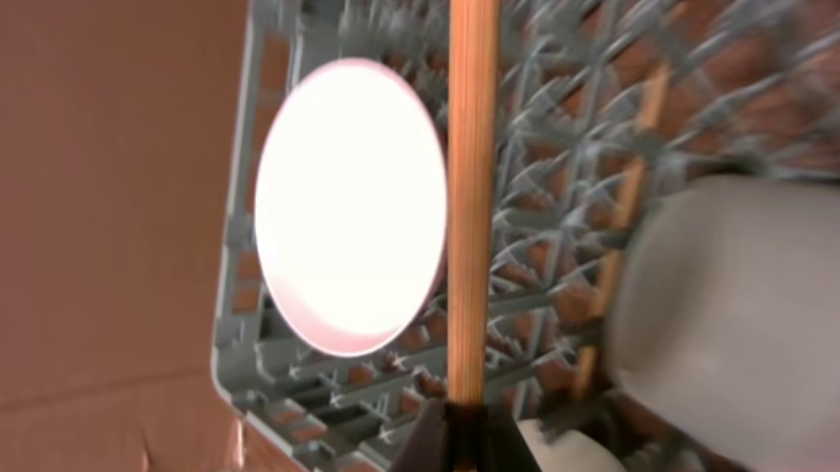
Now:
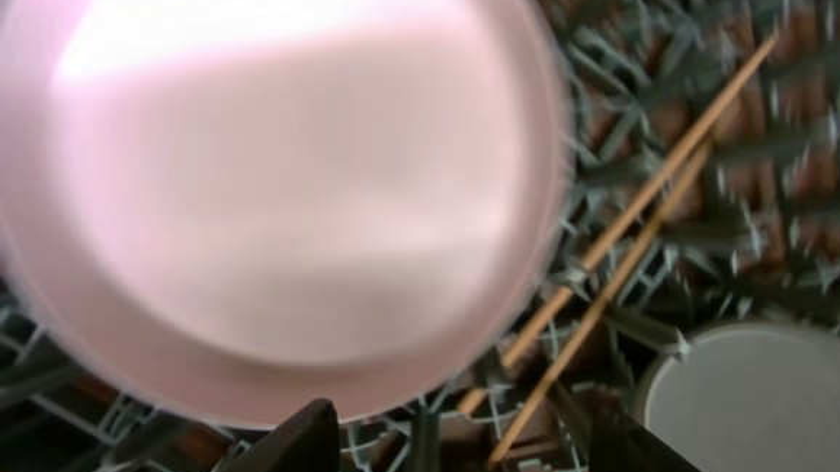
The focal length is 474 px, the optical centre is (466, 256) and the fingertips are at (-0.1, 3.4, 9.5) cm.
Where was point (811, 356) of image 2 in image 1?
[704, 200]
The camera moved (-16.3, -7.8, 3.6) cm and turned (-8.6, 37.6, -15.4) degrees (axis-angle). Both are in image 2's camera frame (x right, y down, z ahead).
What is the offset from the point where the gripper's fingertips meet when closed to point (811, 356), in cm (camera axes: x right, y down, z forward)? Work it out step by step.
Same point in image 1: (704, 200)
Lens distortion: small
Corrected for the turn = (704, 200) rotated by (8.6, -37.6, 15.4) degrees = (394, 154)
Disparity in x = 394 - 811 = -417 px
Pixels from centre = 394 - 466 = -72 px
Depth = (focal length * move right - pixels from centre * move ahead) / disparity = (474 * (-16.3) - (-72) * 3.6) / (-417) = (-7726.2 - (-259.2)) / (-417) = -7467 / (-417) = 17.9 cm
Right of the camera ~ 13.2 cm
Down from the camera ~ 3.8 cm
From the fingertips = (right, down, depth) - fingertips = (13.2, 3.8, 17.9) - (-0.1, 3.4, 9.5) = (13.3, 0.4, 8.4) cm
Between the fingers? no
